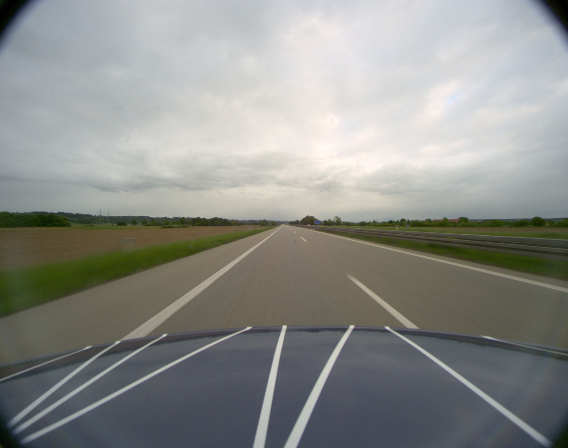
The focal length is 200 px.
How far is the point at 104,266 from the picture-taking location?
6.51m

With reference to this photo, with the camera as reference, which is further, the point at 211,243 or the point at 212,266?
the point at 211,243

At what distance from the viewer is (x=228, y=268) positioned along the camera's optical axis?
782cm

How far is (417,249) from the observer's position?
10365 millimetres

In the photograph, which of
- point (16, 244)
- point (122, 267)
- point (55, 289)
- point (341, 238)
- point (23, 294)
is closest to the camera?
point (23, 294)

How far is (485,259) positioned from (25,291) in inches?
531

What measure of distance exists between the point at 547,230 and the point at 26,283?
32904mm

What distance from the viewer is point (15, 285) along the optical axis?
5.17m

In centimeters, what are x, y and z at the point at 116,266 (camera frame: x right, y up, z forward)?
(-590, -140, 698)

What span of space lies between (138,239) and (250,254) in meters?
36.7

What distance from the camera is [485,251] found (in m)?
6.95

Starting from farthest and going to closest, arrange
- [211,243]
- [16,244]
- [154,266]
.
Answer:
1. [16,244]
2. [211,243]
3. [154,266]

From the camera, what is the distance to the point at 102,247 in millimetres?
24823

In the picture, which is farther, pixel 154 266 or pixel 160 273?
pixel 154 266

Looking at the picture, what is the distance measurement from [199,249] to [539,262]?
14412 mm

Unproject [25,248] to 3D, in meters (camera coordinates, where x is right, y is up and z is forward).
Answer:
(-31.44, -2.69, 24.17)

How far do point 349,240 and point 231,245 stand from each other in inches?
414

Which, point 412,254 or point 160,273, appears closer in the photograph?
point 160,273

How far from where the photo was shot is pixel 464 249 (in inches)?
304

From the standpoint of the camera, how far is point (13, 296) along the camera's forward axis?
4474 millimetres

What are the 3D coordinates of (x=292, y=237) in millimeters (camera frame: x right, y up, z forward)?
(841, -1352, 23887)

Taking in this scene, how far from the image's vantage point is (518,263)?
6586mm

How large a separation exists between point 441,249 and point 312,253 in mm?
6639
